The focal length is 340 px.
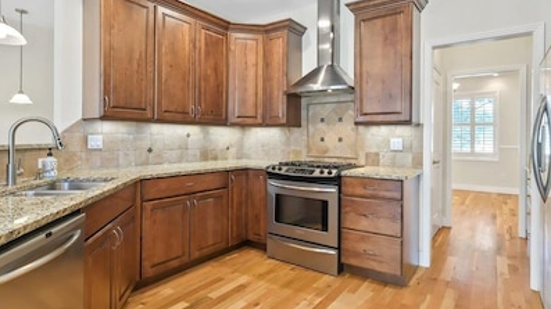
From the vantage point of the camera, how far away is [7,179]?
198 cm

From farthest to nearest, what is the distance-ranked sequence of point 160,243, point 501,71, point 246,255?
1. point 501,71
2. point 246,255
3. point 160,243

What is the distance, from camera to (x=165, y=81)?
312cm

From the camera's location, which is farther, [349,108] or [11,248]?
[349,108]

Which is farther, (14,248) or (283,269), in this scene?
(283,269)

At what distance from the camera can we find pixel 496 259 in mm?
3235

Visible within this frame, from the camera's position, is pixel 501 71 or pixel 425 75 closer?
pixel 425 75

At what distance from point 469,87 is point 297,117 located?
5.28 meters

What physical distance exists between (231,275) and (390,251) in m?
1.32

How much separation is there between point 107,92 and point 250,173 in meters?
1.47

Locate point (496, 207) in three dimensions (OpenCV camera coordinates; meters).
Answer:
(3.61, 0.86, 5.57)

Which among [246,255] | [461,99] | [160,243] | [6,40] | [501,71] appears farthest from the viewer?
[461,99]

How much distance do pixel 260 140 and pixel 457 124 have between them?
535 centimetres

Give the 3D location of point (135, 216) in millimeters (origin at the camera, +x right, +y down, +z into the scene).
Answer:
(-1004, 450, 2490)

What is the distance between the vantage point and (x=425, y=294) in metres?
2.56

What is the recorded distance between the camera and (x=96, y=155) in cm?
293

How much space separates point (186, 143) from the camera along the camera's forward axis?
12.4ft

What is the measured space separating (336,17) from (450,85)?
2.07 metres

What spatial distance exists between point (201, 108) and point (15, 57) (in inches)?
112

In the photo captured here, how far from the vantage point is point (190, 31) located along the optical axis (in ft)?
10.9

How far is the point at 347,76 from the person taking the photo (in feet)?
10.9

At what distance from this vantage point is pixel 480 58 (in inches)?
201

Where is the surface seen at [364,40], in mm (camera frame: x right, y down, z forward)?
(817, -1040, 3157)
